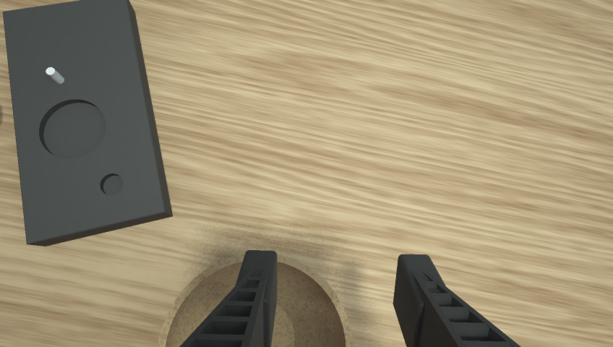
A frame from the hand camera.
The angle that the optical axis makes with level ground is 75°.
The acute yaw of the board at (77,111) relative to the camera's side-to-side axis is 75°.
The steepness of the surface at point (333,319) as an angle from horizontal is 70°.
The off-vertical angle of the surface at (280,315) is 90°.
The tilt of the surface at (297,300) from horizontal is 52°.
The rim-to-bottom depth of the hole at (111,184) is 0.4 cm.
